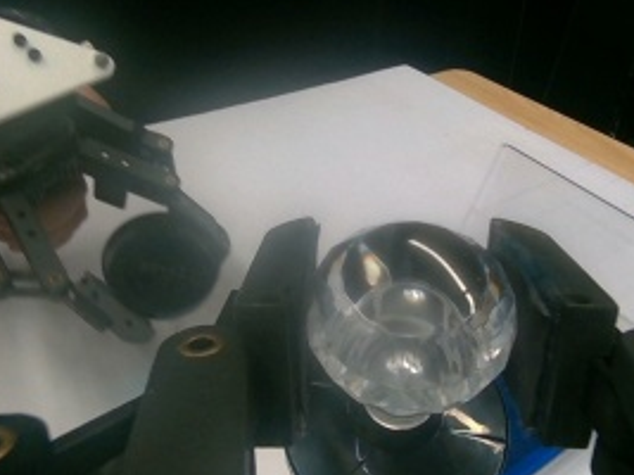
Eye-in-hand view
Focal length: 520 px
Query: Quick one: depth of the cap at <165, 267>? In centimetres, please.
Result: 25.2 centimetres, roughly.
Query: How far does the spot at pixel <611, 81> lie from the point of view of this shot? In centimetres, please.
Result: About 141.6 centimetres from the camera.
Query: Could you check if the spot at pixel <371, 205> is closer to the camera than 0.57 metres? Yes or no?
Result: yes
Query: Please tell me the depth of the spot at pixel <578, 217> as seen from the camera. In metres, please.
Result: About 0.268 metres from the camera.
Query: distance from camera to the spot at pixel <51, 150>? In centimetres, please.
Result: Maybe 24.9 centimetres.
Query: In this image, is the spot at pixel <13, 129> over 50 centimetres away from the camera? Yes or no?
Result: no
